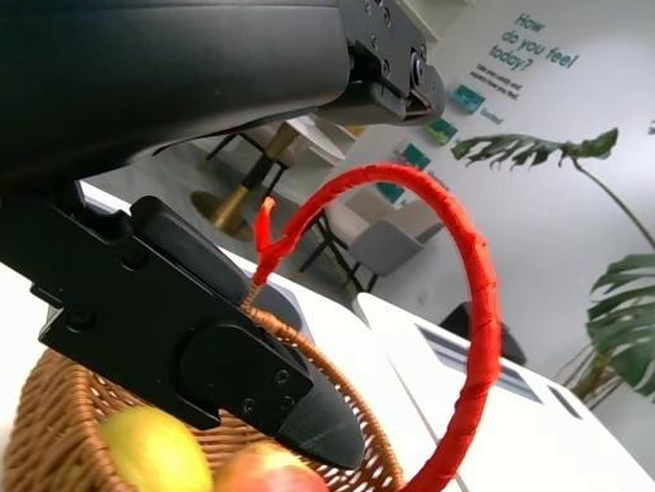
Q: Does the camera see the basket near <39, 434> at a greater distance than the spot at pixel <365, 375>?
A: nope
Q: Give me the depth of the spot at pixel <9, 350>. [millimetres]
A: 292 mm
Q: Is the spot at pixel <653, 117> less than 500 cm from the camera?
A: yep
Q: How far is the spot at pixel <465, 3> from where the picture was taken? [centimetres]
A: 378.3 cm
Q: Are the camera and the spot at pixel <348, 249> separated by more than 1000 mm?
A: yep
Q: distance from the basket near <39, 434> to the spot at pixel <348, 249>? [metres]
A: 2.690 m
